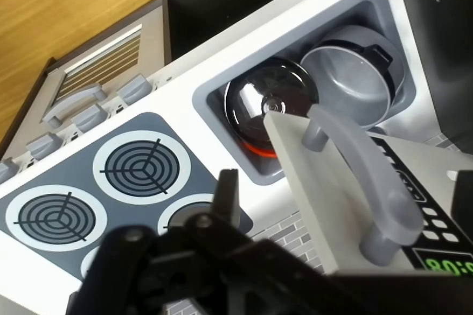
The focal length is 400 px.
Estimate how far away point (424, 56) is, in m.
0.516
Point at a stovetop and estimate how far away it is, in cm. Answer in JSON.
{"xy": [134, 181], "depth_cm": 51.0}
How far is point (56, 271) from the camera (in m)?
0.560
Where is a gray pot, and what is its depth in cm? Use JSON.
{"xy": [354, 86], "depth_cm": 57.9}
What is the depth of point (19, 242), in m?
0.516
